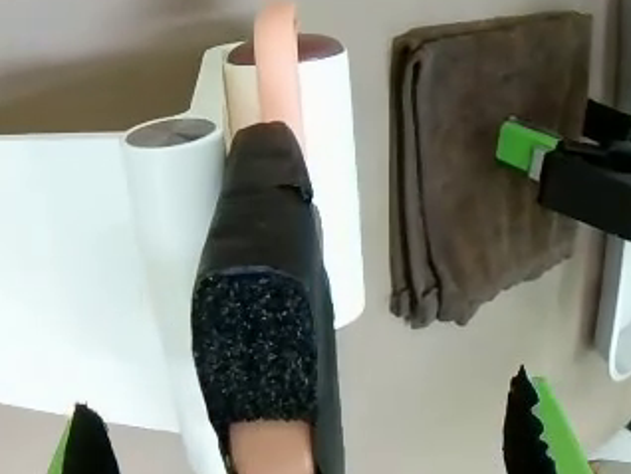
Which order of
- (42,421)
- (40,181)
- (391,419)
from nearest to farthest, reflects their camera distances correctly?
(40,181)
(42,421)
(391,419)

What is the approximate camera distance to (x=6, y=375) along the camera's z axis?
238 millimetres

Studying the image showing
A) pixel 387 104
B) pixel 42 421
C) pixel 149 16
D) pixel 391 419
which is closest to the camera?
pixel 149 16

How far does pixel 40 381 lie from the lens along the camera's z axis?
23.3 cm

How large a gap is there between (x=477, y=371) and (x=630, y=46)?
0.250 m

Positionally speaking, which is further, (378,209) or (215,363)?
(378,209)

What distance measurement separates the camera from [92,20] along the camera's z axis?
233 mm

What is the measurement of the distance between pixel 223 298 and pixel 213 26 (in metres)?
0.179

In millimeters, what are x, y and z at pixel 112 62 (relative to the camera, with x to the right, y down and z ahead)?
(-72, -62, 243)

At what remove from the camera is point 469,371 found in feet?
1.512

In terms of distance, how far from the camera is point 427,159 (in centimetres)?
35.7

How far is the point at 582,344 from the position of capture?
0.571 meters

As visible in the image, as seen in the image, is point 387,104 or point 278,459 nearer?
point 278,459

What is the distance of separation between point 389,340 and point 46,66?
0.798 ft

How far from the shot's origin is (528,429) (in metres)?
0.122

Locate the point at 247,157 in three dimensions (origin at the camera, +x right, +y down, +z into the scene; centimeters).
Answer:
(-1.5, -1.8, 16.1)

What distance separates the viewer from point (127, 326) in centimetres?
20.9

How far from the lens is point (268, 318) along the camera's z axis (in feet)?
0.371

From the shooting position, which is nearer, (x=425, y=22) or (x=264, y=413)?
(x=264, y=413)

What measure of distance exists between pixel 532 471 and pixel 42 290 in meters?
0.158

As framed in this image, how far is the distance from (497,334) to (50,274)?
1.100ft

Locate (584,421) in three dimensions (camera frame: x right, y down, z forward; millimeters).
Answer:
(257, 175, 636)

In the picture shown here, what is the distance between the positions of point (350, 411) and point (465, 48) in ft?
0.675
